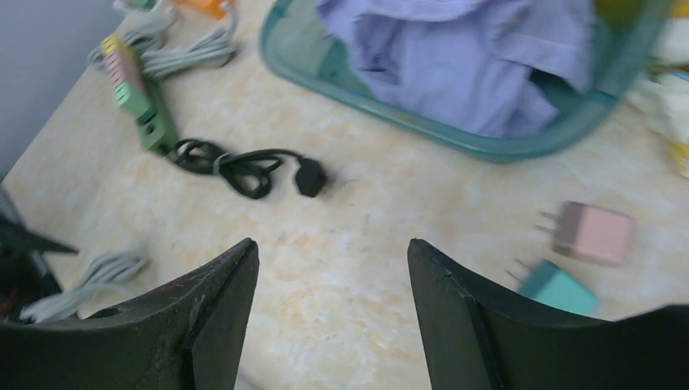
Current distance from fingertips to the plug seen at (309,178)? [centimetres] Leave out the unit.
22.9
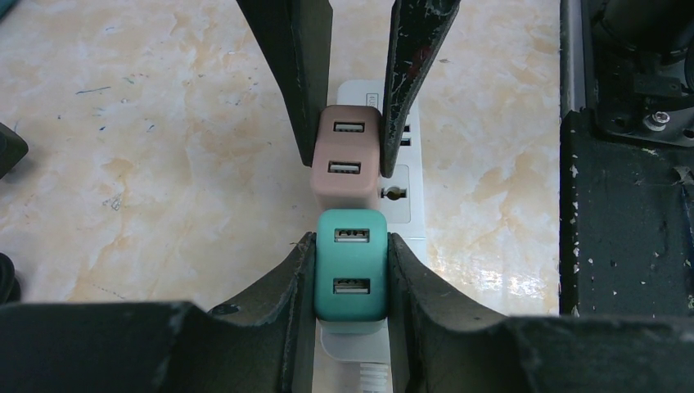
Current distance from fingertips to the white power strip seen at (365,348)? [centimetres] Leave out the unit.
6.2
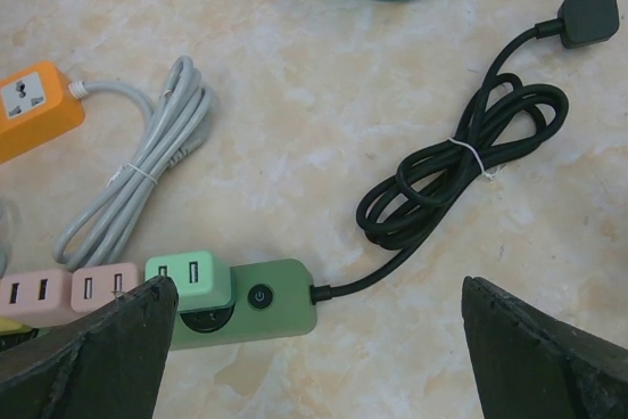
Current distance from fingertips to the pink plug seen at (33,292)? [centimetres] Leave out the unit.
20.9
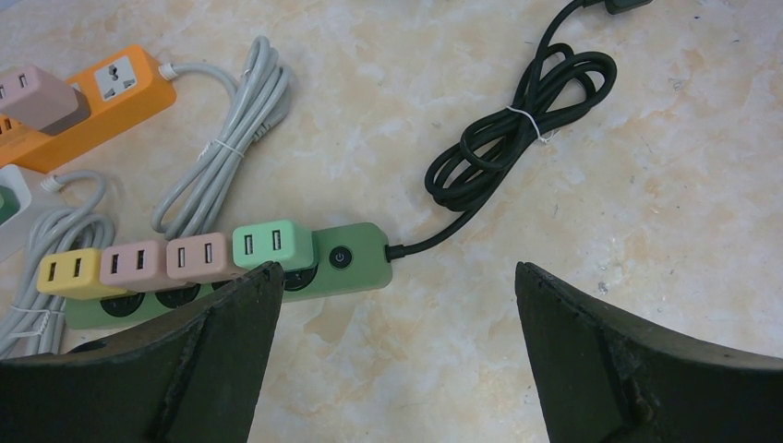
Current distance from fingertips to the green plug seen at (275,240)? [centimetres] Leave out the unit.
11.7
